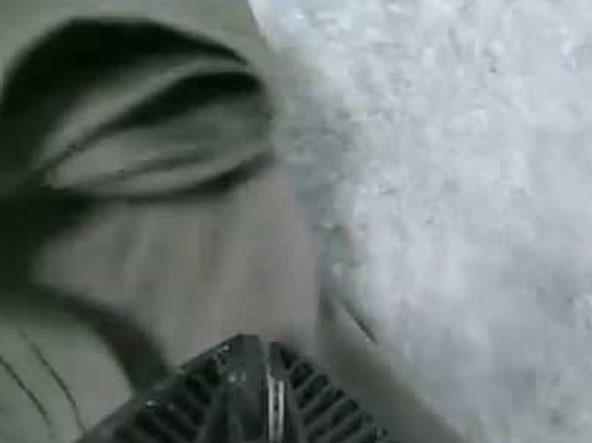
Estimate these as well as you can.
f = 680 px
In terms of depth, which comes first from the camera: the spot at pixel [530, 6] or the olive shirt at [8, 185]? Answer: the olive shirt at [8, 185]
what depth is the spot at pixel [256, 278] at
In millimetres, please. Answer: 157mm
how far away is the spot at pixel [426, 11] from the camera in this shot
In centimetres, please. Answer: 19.3cm
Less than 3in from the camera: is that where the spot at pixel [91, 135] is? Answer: no
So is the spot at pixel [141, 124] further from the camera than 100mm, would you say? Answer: yes
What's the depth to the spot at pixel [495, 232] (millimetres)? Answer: 191mm
